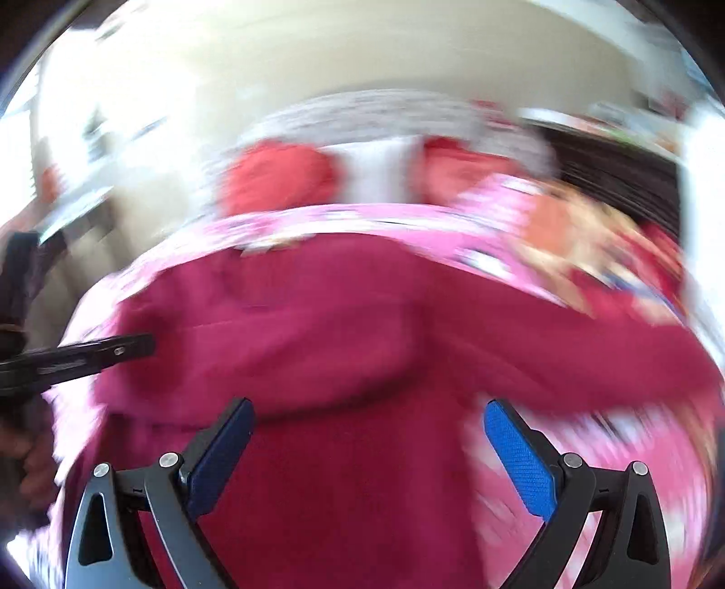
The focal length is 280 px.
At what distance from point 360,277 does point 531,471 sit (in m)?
0.21

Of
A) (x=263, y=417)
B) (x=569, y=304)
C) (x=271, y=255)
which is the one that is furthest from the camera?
(x=271, y=255)

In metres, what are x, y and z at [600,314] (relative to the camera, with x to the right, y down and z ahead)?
(0.261, -0.007, 0.230)

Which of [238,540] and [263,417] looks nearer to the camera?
[238,540]

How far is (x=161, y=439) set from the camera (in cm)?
17.2

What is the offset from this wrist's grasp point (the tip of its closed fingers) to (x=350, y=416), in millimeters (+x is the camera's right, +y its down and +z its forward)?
(-11, 27, 49)

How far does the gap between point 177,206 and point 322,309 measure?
1.52 metres

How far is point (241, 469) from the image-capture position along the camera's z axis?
0.15 metres

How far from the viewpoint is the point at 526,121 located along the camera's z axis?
0.91 metres

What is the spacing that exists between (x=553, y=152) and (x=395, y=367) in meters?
1.13

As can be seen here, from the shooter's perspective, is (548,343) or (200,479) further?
(548,343)

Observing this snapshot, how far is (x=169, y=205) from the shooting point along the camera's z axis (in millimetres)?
1192

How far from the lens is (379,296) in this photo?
23.3 cm

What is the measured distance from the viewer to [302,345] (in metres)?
0.22

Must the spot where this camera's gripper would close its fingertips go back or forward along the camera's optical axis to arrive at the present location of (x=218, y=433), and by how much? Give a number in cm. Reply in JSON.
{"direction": "back", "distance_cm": 4.8}

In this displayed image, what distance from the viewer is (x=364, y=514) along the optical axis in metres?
0.13

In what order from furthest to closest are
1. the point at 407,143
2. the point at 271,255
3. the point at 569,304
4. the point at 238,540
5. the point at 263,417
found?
1. the point at 407,143
2. the point at 271,255
3. the point at 569,304
4. the point at 263,417
5. the point at 238,540

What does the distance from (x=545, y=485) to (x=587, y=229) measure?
43.7cm

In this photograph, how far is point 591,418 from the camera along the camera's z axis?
0.17 metres

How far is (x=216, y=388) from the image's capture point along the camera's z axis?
21.0 cm

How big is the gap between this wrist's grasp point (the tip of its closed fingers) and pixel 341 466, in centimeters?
5.9

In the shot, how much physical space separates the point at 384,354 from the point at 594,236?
0.39 metres

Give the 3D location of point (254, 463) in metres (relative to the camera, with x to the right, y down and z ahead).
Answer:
(-0.073, 0.094, 0.157)

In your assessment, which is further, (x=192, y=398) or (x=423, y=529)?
(x=192, y=398)

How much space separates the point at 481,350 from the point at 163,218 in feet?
5.71

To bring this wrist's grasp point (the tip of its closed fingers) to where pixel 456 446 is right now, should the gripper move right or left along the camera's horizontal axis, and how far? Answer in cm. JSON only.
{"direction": "right", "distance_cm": 5.2}

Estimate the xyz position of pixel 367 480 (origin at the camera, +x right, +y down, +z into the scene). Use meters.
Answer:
(0.001, 0.093, 0.145)
